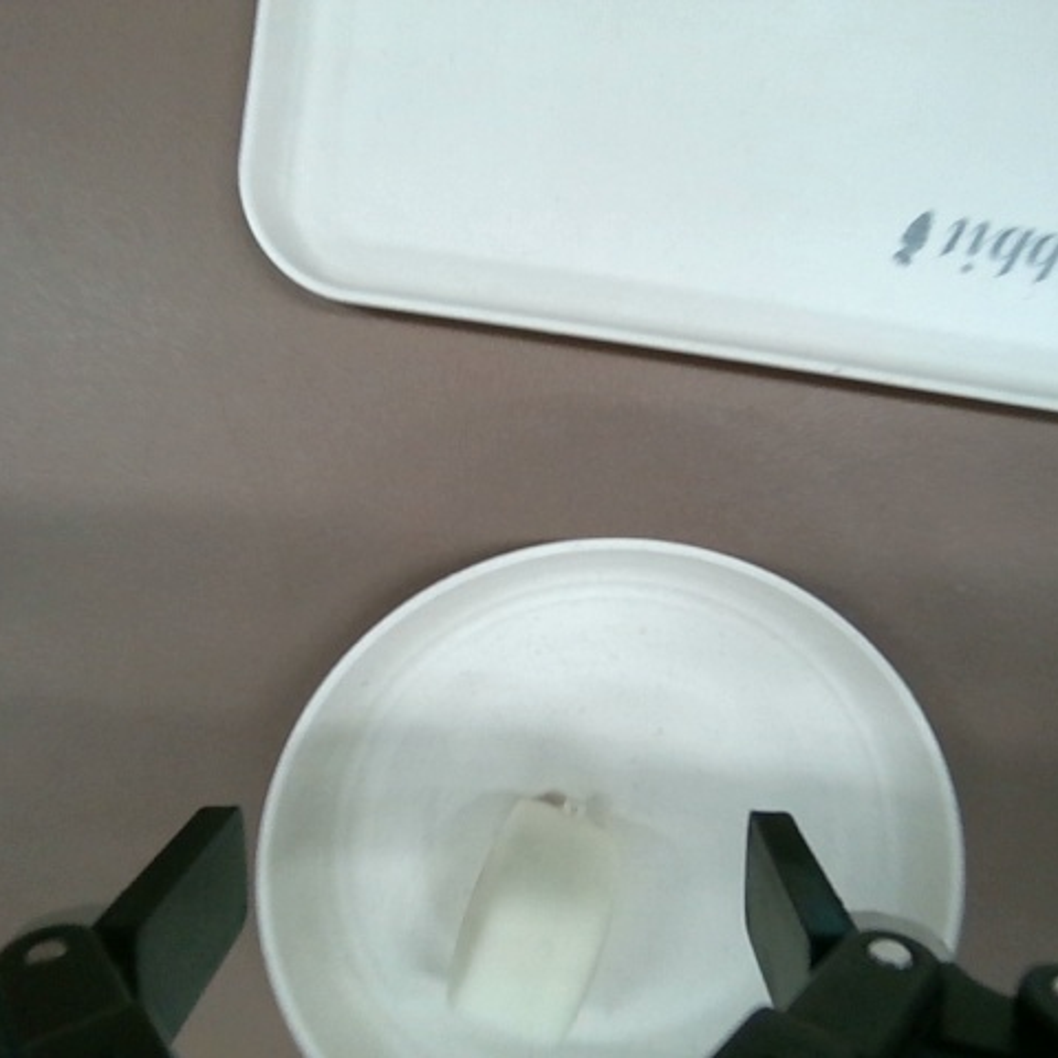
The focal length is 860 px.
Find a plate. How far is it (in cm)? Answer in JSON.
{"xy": [721, 660], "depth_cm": 25.8}
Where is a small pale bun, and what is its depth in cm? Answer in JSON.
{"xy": [536, 918], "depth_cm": 24.0}
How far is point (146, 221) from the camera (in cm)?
24.8
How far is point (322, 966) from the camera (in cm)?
24.7
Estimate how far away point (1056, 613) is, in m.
0.264
